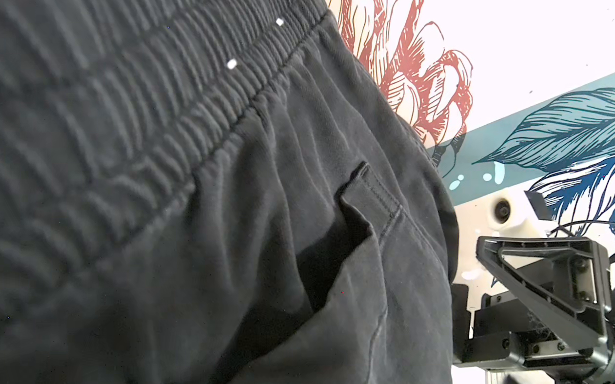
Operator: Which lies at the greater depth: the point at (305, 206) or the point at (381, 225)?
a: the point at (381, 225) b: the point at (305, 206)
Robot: a: the point at (381, 225)
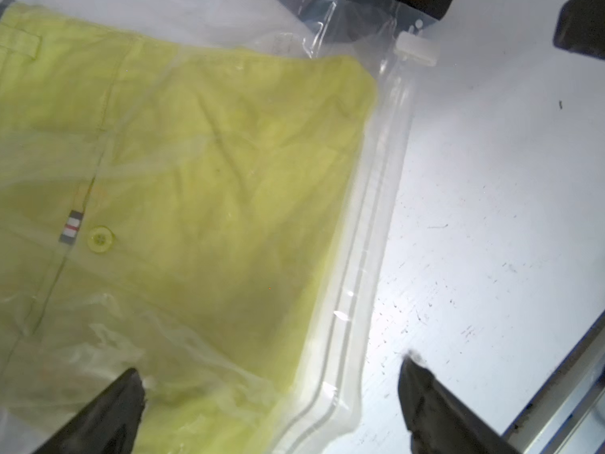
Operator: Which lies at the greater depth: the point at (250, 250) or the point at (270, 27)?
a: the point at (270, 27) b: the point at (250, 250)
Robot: a: the point at (270, 27)
